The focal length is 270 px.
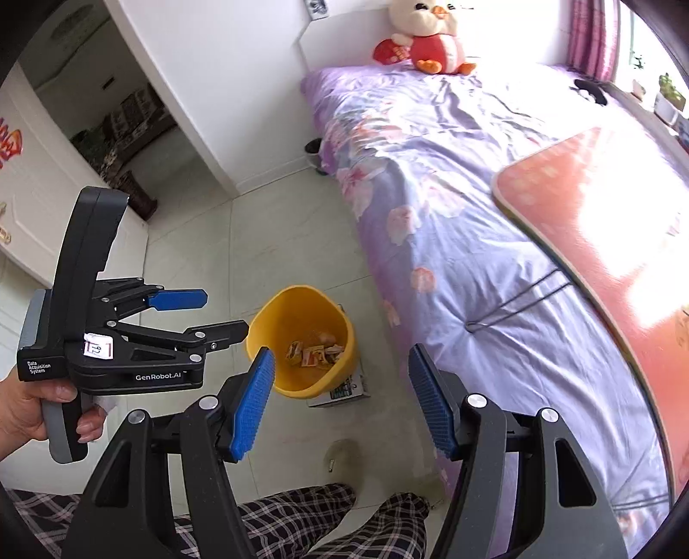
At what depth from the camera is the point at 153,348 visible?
4.56 inches

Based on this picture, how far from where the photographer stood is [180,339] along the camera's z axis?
13.6 cm

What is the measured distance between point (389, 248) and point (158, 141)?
413.5 centimetres

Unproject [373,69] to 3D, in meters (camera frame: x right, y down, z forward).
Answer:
(0.118, -0.864, 0.808)

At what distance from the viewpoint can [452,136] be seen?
0.572m

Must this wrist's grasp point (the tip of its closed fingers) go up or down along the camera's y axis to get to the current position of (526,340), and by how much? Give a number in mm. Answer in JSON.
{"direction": "down", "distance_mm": 50}

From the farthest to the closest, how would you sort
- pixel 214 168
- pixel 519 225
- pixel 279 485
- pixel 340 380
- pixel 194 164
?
pixel 194 164 > pixel 214 168 > pixel 279 485 > pixel 340 380 > pixel 519 225

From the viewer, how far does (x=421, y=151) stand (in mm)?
544

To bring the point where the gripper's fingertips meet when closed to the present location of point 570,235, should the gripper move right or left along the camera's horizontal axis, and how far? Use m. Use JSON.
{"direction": "right", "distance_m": 0.149}

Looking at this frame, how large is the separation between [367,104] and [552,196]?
2.286 ft

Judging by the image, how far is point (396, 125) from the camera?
0.602 meters

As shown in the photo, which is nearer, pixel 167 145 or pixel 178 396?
pixel 178 396

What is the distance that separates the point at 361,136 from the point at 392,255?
36.5 cm

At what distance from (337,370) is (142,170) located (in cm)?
346.1

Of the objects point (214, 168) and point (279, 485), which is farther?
point (214, 168)

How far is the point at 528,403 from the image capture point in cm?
27.7

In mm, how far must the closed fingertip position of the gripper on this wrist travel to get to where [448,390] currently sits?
58

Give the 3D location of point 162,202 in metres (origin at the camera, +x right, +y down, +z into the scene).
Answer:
(-1.461, -0.654, 1.688)

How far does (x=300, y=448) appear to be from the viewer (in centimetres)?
74.5

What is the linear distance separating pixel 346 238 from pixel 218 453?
41.97 inches

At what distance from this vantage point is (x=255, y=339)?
57.1cm

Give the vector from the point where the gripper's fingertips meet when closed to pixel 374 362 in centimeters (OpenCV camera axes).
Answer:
(9.6, 22.1, 70.8)

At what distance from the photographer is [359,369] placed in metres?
0.711

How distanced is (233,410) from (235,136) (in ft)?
4.541

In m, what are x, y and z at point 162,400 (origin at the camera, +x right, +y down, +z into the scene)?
(-0.831, 0.534, 0.912)

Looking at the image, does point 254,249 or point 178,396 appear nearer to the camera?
point 178,396

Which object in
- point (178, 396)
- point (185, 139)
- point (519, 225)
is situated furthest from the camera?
point (185, 139)
